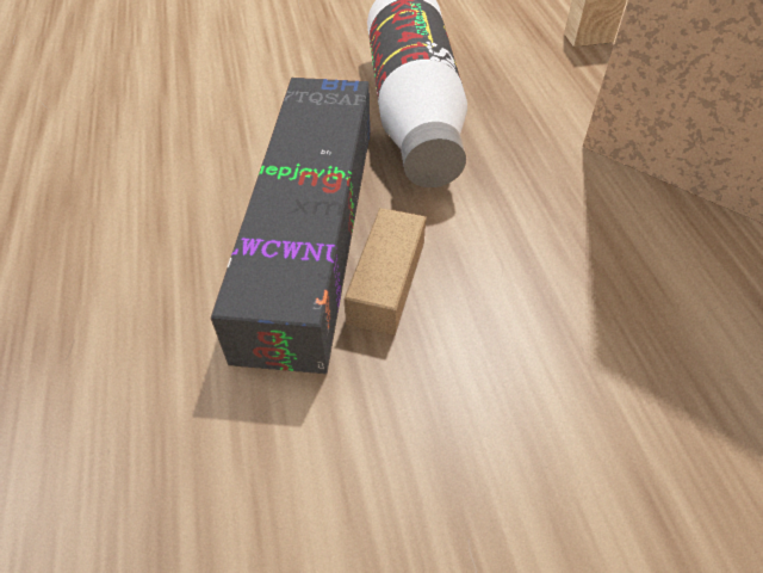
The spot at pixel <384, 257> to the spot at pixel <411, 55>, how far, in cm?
about 11.7 centimeters

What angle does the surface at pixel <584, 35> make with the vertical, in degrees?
about 0°

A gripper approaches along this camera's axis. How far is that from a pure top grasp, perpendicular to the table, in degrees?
about 39°

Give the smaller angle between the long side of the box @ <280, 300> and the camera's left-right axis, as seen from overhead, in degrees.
about 84°

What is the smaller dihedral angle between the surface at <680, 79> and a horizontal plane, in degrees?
about 90°

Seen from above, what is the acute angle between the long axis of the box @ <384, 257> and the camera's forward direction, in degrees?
about 16°

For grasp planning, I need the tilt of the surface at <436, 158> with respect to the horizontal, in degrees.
about 90°

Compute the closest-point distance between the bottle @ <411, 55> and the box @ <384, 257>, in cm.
about 2.6 centimeters

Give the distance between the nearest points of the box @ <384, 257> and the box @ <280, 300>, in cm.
about 0.4 centimeters

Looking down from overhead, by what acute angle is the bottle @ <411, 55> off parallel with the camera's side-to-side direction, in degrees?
about 85°

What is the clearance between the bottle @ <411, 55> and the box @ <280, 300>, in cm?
about 0.5 centimeters

